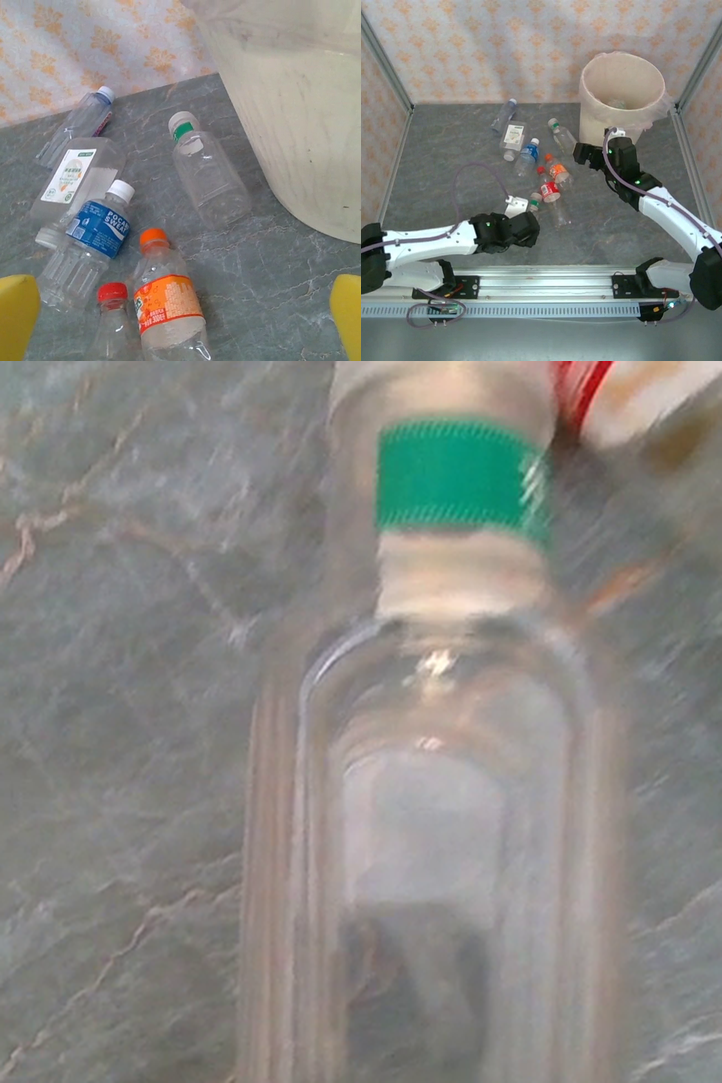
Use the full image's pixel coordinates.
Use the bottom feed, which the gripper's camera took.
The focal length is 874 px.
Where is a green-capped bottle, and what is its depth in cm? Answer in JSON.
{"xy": [434, 980], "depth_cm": 17.4}
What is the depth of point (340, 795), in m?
0.18
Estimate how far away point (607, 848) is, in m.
0.18
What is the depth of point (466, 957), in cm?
17.4
